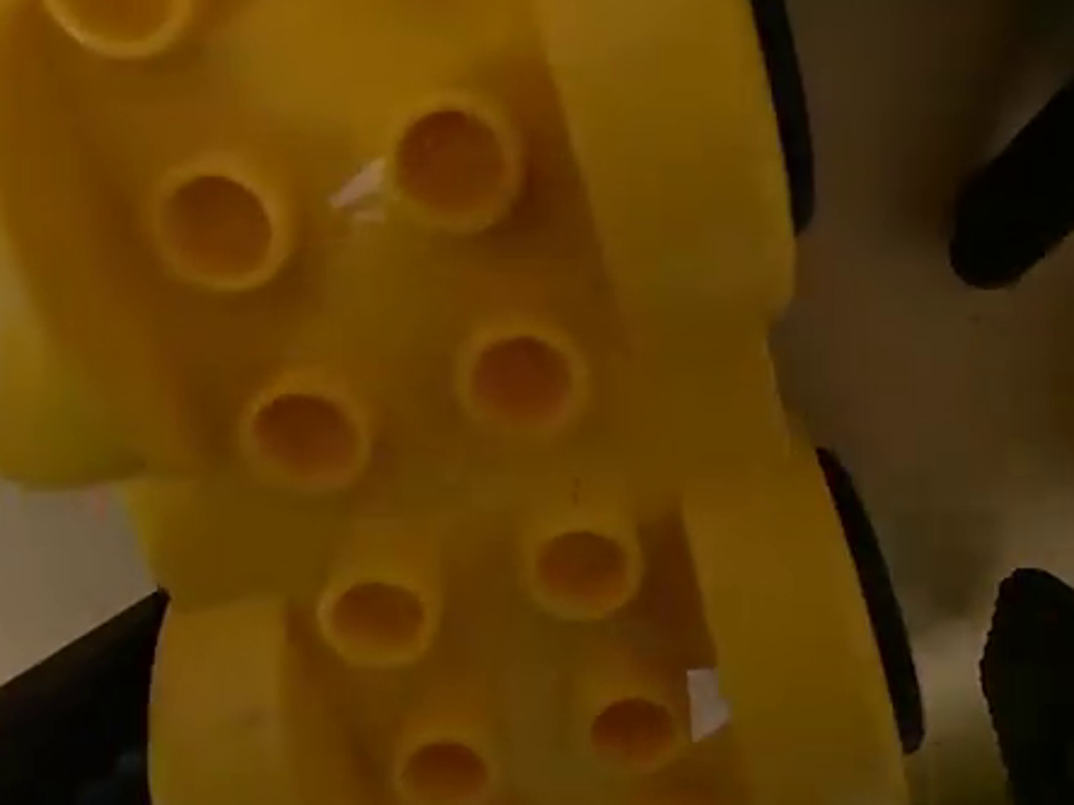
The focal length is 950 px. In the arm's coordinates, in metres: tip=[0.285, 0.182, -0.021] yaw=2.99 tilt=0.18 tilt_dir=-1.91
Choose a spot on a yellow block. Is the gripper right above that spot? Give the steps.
Yellow block: at (301, 163)
Going straight down, the gripper lands at: (608, 629)
Error right in the picture ≈ -0.020 m
Error up in the picture ≈ 0.051 m
Picture right, in the arm's axes = (cos(yaw), sin(yaw)) = (cos(2.99), sin(2.99)) = (-0.989, 0.151)
Picture up, in the arm's axes = (-sin(yaw), cos(yaw)) = (-0.151, -0.989)
Move = error right × picture right + error up × picture up = -0.020 × (-0.989, 0.151) + 0.051 × (-0.151, -0.989) = (0.012, -0.053) m
Goal = tip + move = (0.285, 0.182) + (0.012, -0.053) = (0.297, 0.129) m
Distance to move = √(0.012² + (-0.053)²) = 0.054 m
Lined up (within 0.02 m)? 0.054 ≥ 0.02, so no
